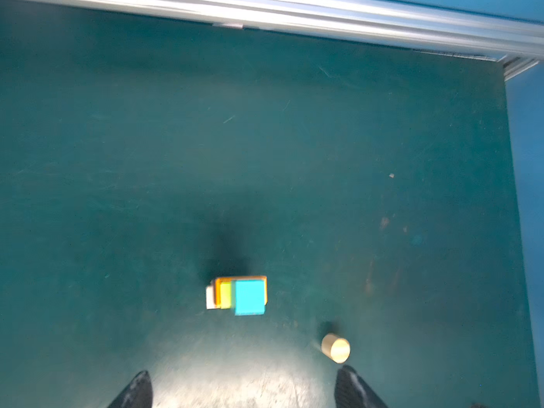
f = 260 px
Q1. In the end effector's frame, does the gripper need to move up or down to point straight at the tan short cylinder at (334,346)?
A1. down

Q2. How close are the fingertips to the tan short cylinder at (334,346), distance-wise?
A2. 33.1 centimeters

